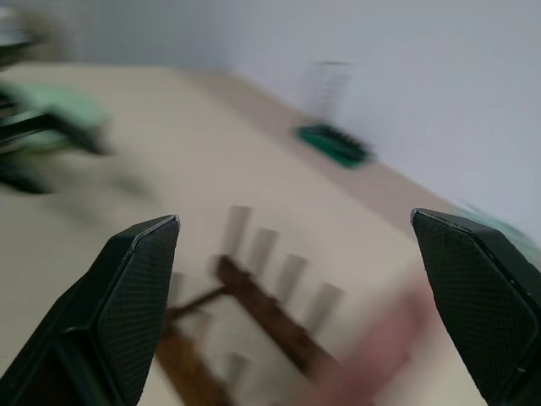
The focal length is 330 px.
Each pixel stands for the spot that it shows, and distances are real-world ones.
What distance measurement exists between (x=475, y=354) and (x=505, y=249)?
0.024 metres

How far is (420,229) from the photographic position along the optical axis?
0.099 meters

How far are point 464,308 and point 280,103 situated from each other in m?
0.838

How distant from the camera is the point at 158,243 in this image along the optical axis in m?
0.085

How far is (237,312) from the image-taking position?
1.117 feet

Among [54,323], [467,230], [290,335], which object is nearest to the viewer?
[54,323]

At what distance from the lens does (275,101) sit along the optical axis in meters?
0.873

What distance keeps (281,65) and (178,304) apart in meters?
0.683

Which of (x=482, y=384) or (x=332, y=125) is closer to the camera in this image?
(x=482, y=384)

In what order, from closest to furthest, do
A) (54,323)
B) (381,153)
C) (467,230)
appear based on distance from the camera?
(54,323), (467,230), (381,153)

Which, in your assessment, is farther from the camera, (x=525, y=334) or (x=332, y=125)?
(x=332, y=125)

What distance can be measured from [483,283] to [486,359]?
0.016 metres

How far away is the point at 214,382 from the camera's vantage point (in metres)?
0.259

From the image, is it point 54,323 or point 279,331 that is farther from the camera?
point 279,331

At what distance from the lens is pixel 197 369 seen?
265 mm

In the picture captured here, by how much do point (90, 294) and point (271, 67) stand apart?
0.873m

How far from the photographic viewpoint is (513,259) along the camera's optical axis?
0.067m

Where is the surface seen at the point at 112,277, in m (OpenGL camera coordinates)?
(-0.030, -0.014, -0.064)

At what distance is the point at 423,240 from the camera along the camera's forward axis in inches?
3.82

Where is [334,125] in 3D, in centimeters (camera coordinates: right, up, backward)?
(16.0, 18.4, -79.3)

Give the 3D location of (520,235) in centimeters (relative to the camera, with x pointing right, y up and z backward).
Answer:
(44.0, -5.7, -57.4)

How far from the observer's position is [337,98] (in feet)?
2.520
